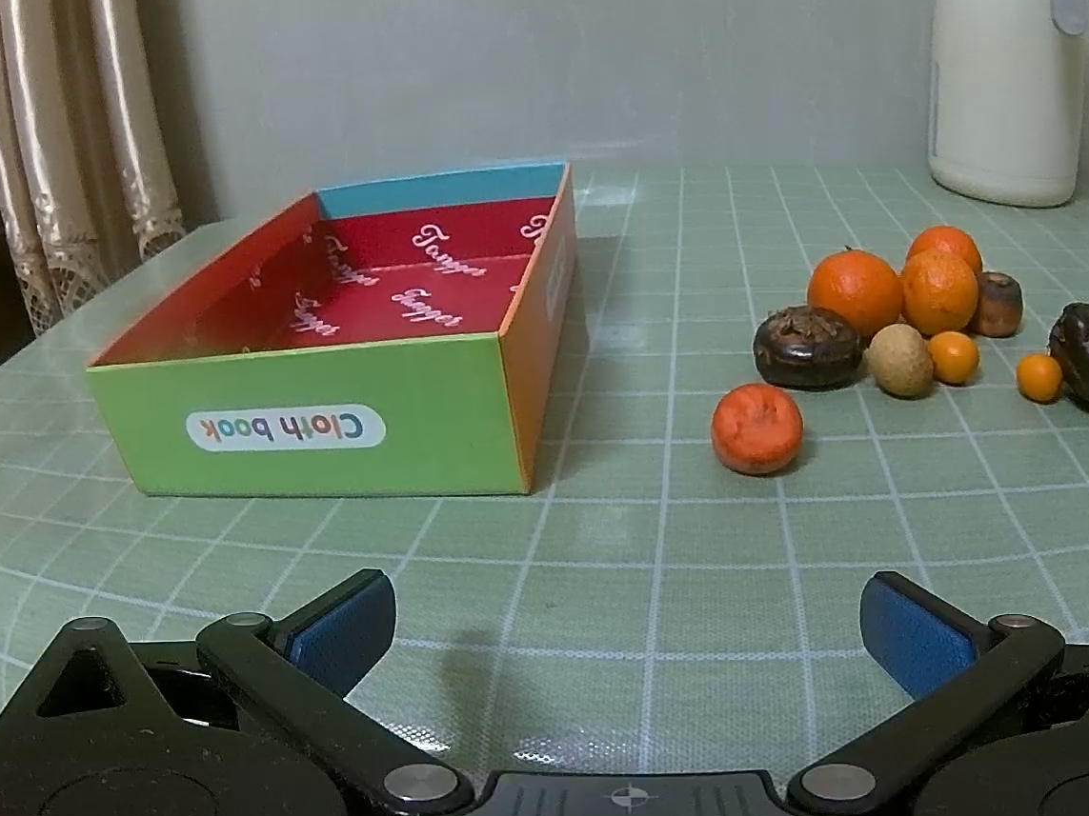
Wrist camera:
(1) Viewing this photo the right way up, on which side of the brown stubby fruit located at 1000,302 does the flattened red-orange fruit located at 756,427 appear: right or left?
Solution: left
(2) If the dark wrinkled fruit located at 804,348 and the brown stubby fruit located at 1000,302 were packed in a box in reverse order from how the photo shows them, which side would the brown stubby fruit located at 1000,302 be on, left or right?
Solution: left
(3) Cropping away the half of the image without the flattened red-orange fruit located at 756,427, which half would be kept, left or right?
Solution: right
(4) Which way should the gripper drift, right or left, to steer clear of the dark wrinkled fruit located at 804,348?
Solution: left
